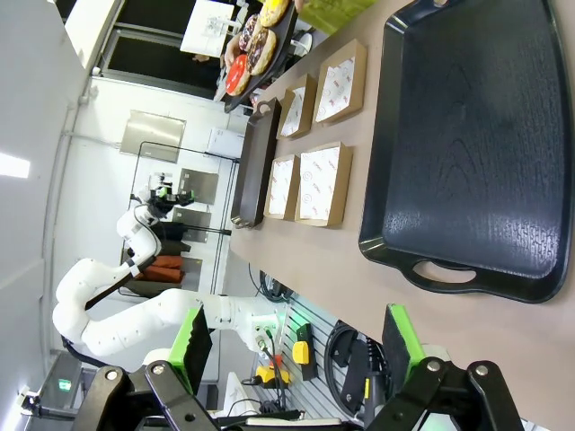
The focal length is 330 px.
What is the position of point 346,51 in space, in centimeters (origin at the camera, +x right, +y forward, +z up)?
(11.2, 56.6, 33.2)

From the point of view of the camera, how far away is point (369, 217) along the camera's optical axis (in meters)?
0.439

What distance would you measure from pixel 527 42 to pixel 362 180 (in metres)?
0.326

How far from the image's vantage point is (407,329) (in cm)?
11.1

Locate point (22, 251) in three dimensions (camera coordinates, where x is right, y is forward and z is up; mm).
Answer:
(-2554, 2373, -278)

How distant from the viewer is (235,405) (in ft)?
3.448

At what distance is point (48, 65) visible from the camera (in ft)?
6.844

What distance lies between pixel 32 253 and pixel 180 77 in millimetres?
2797

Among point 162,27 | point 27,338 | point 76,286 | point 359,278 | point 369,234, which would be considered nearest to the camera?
point 369,234

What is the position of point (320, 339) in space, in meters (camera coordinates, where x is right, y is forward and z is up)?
(0.082, 0.798, -0.300)

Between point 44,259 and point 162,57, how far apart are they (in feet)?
9.512

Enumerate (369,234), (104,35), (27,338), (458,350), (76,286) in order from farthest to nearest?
(104,35) → (27,338) → (76,286) → (369,234) → (458,350)

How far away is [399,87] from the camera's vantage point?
435 millimetres

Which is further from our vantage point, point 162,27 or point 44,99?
point 162,27

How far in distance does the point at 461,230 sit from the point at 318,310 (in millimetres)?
573

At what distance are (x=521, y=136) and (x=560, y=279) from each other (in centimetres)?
14.7

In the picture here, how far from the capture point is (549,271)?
0.707ft

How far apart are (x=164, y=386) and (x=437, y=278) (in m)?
0.323

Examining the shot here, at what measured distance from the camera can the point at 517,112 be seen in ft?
0.851

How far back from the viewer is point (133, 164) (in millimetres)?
3653

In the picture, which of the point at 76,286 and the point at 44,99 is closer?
the point at 76,286

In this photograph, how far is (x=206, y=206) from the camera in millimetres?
4119

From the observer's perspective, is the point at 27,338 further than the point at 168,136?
No
